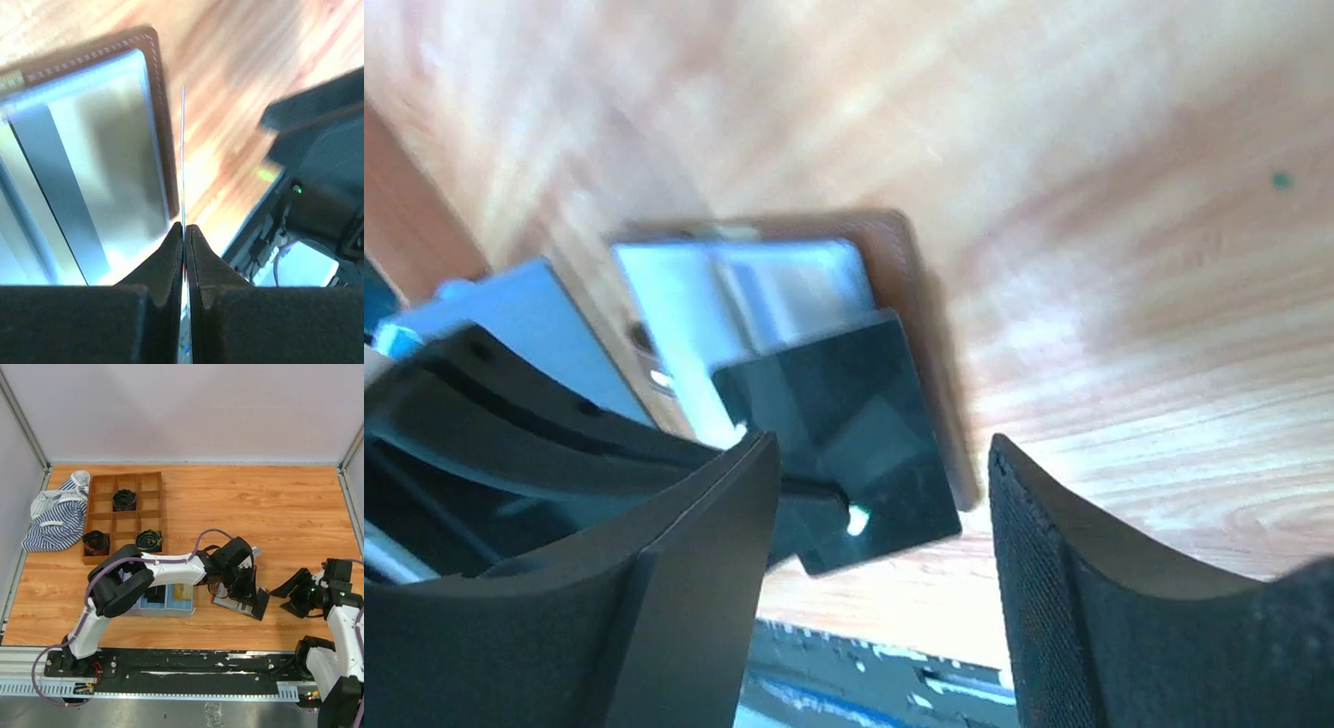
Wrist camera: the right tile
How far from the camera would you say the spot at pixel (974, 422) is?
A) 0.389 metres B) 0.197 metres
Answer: B)
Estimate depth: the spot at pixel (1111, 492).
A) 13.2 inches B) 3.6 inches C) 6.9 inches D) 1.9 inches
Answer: C)
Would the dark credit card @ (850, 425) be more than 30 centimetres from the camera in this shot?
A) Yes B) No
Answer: B)
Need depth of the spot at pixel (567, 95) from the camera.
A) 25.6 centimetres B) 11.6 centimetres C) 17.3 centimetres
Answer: A)
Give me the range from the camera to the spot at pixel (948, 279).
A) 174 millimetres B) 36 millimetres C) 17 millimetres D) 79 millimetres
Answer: A)
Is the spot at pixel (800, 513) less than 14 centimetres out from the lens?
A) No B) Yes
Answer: A)
